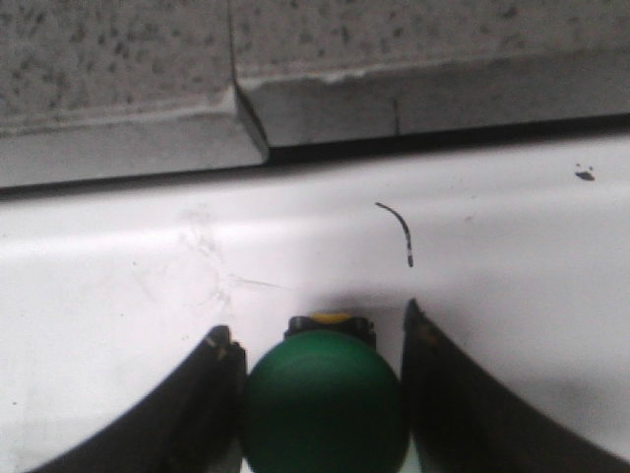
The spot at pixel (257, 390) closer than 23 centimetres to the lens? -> Yes.
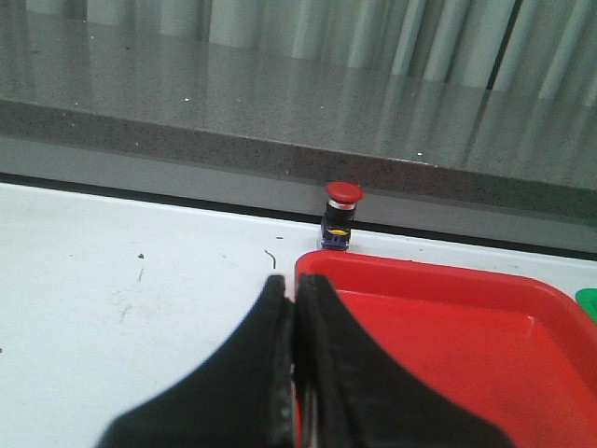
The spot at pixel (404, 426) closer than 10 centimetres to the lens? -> Yes.
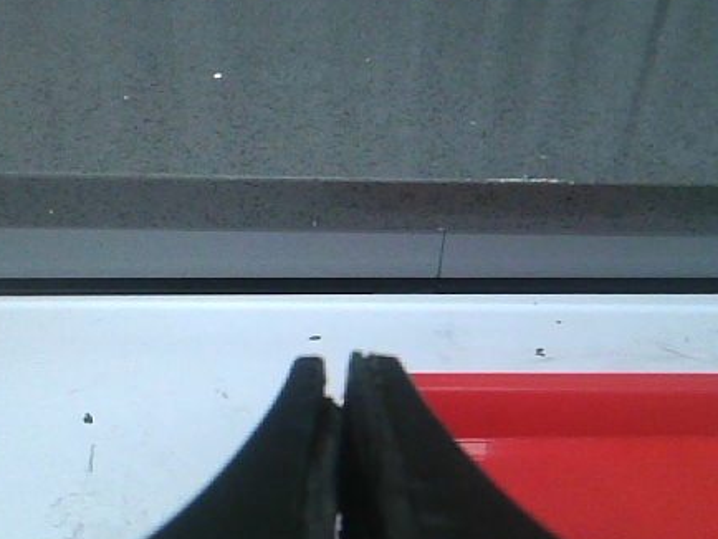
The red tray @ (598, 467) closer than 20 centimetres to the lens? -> No.
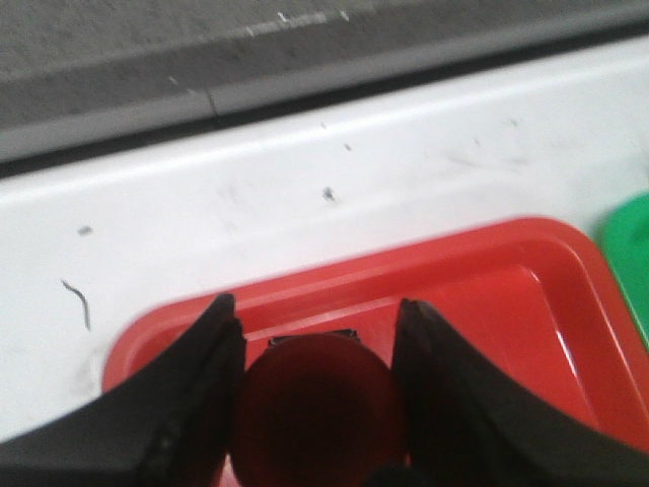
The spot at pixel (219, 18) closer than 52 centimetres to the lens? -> Yes.
